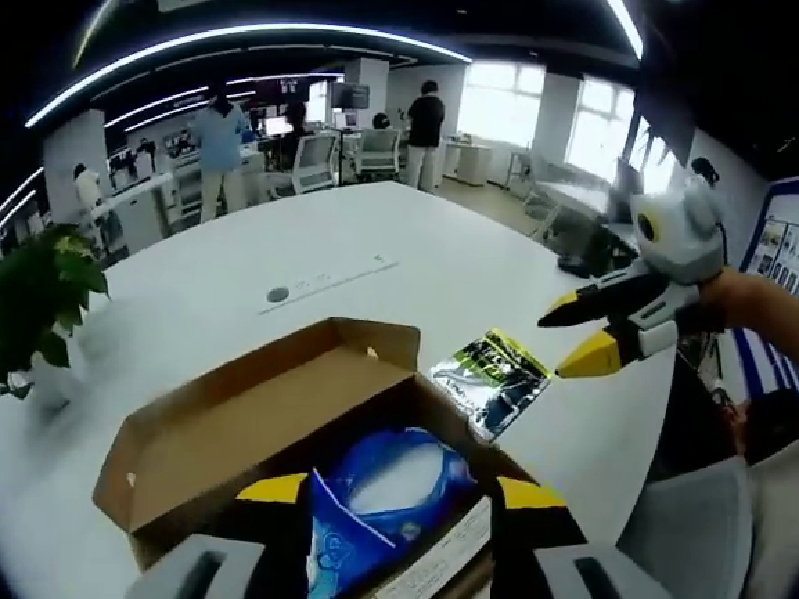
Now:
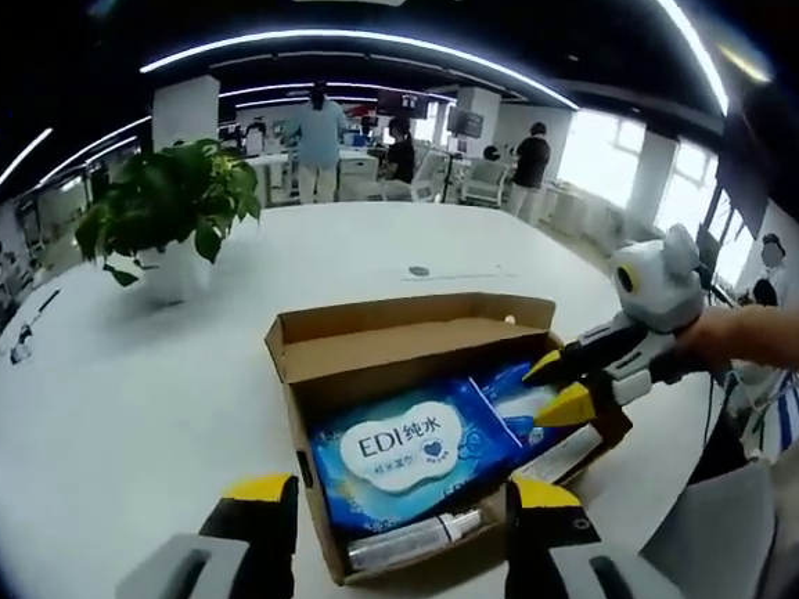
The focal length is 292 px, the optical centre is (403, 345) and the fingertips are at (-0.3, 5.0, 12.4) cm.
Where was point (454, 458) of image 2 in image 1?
[315, 569]
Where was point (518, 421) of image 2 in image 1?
[378, 518]
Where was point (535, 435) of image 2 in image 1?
[407, 531]
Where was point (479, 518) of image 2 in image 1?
out of view
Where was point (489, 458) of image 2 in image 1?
[354, 566]
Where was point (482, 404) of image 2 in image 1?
[332, 504]
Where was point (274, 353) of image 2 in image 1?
[108, 495]
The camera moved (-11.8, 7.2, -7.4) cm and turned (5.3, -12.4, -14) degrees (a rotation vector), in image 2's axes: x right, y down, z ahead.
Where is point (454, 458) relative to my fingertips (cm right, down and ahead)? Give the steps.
Match in image 1: (315, 569)
Lens distortion: too large to triangulate
Depth by eye ≈ 23.5 cm
Right of the camera ≈ 4.4 cm
Down from the camera ≈ 9.7 cm
Offset = (right, down, depth) − fingertips = (4.4, 9.7, 23.5) − (-0.3, 5.0, 12.4) = (4.7, 4.7, 11.1) cm
Would closing now pinch that exact spot? no
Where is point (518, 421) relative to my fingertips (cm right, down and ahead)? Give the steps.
Match in image 1: (378, 518)
Lens distortion: too large to triangulate
Depth by eye ≈ 25.7 cm
Right of the camera ≈ 11.0 cm
Down from the camera ≈ 7.2 cm
Offset = (right, down, depth) − fingertips = (11.0, 7.2, 25.7) − (-0.3, 5.0, 12.4) = (11.3, 2.2, 13.3) cm
Would closing now pinch that exact spot? no
